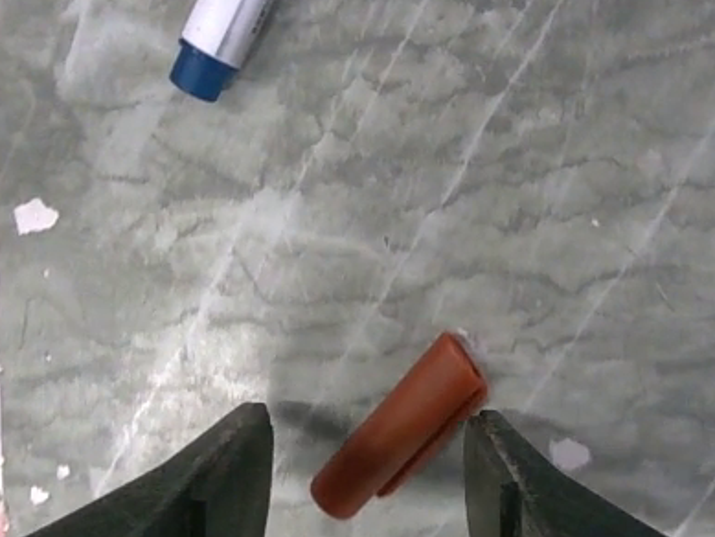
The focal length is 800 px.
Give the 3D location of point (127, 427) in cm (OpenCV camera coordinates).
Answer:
(-4.7, 3.3, 16.3)

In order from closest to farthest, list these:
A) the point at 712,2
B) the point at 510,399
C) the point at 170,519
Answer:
1. the point at 170,519
2. the point at 712,2
3. the point at 510,399

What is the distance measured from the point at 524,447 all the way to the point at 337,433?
5.3 cm

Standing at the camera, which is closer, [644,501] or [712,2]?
[712,2]

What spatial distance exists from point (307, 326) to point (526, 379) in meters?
0.043

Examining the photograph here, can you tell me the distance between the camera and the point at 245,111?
0.145m

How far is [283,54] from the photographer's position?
0.142 m

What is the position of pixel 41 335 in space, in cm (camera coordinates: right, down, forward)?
(-6.3, 1.4, 16.1)

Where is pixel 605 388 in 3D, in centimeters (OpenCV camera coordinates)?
(4.7, 2.3, 14.7)

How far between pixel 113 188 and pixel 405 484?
8.0 centimetres

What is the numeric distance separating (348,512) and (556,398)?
0.046 meters

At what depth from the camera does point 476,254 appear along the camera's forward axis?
14.5 cm

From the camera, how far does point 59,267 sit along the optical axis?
0.515ft

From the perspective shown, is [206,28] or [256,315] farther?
[256,315]

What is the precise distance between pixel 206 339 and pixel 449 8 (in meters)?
0.075

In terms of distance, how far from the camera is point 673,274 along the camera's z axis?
14.1 cm

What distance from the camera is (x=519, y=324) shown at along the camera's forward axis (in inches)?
5.78

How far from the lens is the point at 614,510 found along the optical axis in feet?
0.292

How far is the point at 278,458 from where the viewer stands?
0.525 feet

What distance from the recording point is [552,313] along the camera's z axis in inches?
5.73

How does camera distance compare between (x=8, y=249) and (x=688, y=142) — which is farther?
(x=8, y=249)

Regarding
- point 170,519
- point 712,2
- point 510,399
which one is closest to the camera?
point 170,519

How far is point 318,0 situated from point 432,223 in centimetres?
4.3
